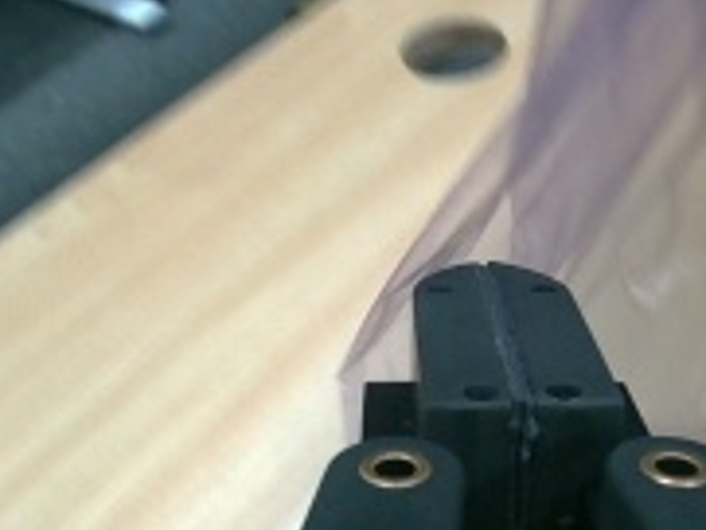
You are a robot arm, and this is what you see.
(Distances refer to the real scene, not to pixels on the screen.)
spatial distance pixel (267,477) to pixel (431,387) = 181 millimetres
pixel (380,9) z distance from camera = 439 millimetres
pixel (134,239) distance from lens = 345 millimetres
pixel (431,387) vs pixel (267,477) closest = Pixel (431,387)
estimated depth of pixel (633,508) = 68 millimetres
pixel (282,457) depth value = 261 millimetres
